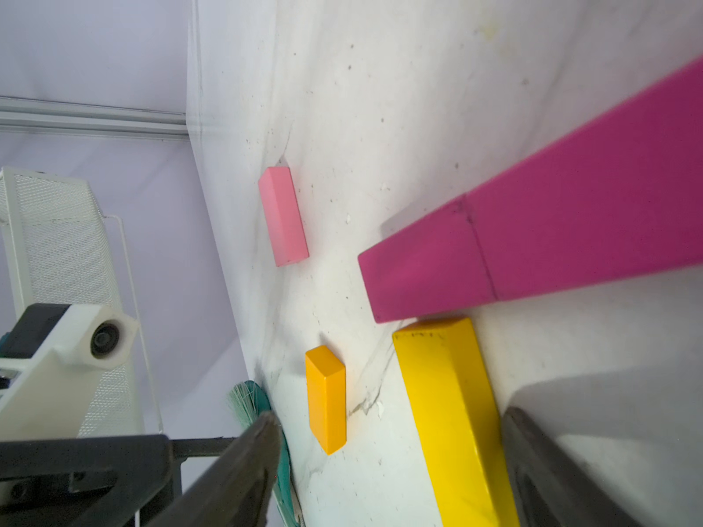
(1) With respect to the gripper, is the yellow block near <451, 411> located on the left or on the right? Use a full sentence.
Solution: The yellow block near <451, 411> is positioned to the gripper's right.
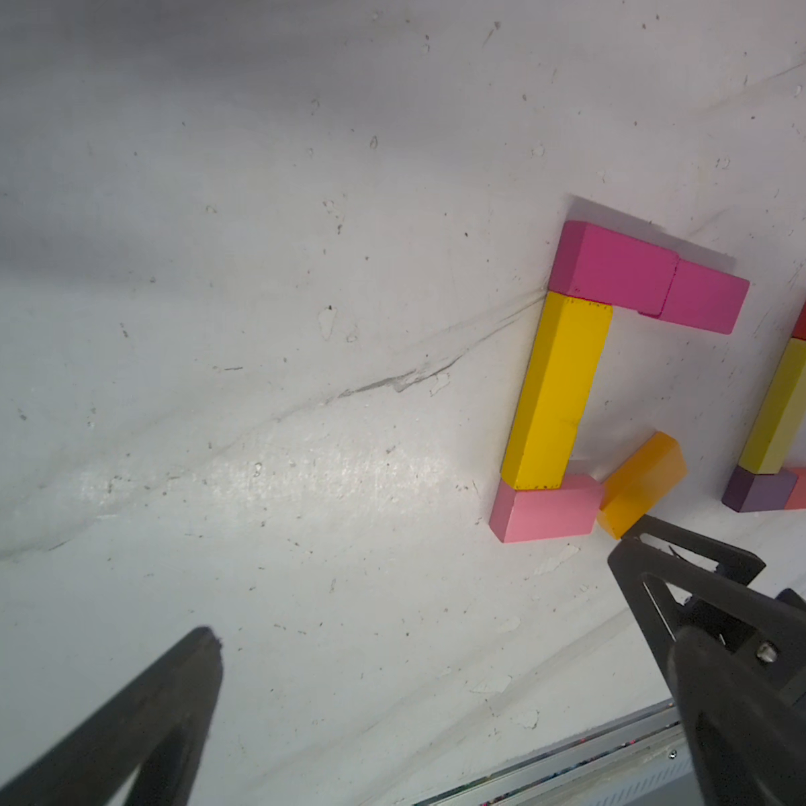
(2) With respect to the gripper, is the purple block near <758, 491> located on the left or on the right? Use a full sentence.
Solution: The purple block near <758, 491> is positioned to the gripper's right.
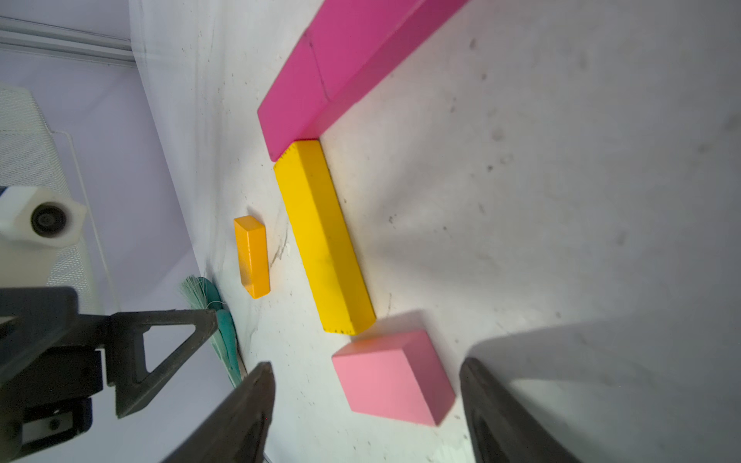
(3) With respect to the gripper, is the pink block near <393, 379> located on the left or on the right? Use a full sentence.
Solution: The pink block near <393, 379> is positioned to the gripper's right.
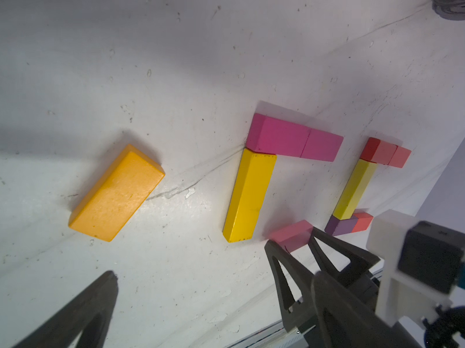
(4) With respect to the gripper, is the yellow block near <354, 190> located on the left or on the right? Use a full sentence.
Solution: The yellow block near <354, 190> is positioned to the gripper's right.
